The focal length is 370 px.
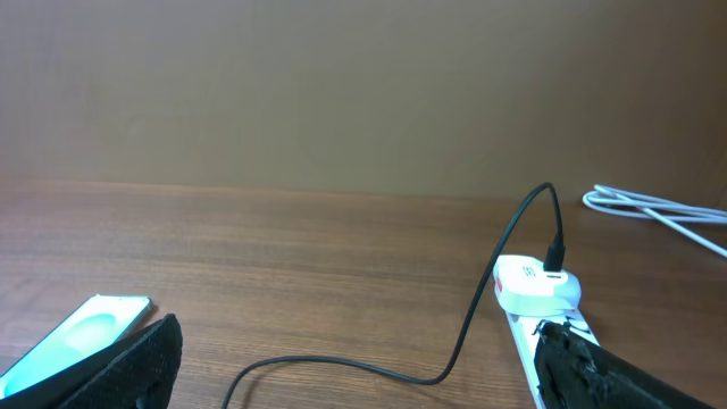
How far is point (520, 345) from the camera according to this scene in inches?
12.87

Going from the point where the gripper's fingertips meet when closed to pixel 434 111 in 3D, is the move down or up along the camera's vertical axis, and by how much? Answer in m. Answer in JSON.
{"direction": "up", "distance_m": 0.180}

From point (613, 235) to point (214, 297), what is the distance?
0.546m

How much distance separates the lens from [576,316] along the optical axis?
1.133ft

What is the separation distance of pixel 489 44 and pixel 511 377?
44.8cm

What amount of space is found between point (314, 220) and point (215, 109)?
0.258m

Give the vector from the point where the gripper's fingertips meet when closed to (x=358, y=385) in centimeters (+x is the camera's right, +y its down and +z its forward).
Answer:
(-0.1, 11.4, 20.4)

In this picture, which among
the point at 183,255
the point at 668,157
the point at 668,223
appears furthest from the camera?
the point at 668,157

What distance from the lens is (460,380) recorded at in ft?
1.000

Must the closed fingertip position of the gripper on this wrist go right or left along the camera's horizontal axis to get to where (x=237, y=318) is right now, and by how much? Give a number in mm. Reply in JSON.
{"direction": "left", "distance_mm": 122}

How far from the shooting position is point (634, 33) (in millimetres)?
515

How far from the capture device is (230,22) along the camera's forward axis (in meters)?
0.553

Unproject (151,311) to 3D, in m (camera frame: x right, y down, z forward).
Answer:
(-0.213, 0.111, 0.373)

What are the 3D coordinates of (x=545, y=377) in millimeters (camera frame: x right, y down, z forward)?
(46, 43, 91)

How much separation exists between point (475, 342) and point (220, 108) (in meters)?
0.520

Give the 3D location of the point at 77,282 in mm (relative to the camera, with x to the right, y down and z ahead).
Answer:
(-320, 90, 414)

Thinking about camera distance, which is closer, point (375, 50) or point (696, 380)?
point (696, 380)

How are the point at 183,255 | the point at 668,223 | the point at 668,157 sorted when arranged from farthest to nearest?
the point at 668,157, the point at 668,223, the point at 183,255

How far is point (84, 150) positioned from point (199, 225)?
322mm

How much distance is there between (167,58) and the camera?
1.915ft

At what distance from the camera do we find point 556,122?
57.8 cm

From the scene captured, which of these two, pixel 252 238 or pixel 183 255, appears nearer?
pixel 183 255

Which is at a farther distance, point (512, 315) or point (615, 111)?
point (615, 111)

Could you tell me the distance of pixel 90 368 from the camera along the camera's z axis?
66mm

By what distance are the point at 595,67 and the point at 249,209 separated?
1.863 ft

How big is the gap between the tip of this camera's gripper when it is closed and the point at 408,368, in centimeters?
24.8

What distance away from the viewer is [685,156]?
58.3cm
